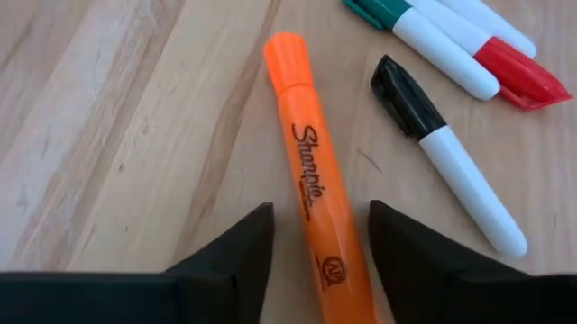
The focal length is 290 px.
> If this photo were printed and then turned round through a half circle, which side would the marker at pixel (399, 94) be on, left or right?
left
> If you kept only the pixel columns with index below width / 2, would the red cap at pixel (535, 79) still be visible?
no
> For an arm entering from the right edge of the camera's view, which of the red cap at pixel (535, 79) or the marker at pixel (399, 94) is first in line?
the red cap
